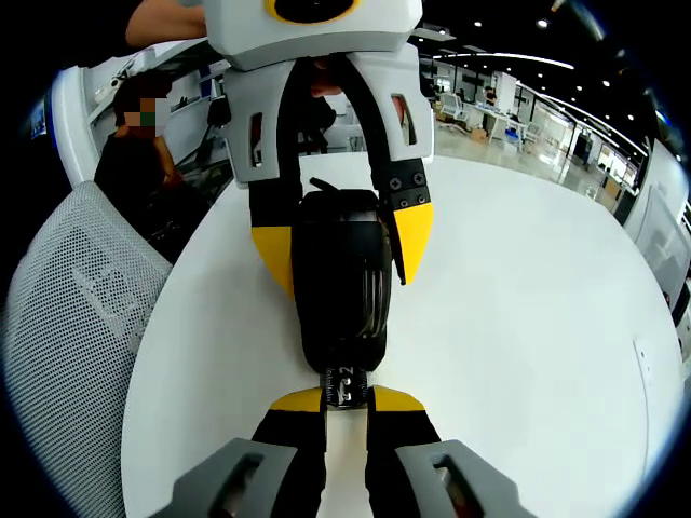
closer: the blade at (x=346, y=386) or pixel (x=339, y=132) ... The blade at (x=346, y=386).
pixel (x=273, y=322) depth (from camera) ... 15.6 cm.
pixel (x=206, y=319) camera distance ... 15.6 cm.
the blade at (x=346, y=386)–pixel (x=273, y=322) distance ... 7.3 cm.
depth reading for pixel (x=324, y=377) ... 11.8 cm.
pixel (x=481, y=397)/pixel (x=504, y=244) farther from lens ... Pixel (x=504, y=244).
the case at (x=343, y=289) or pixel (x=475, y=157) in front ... The case at (x=343, y=289).
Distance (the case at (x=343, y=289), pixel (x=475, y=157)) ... 325.1 cm.
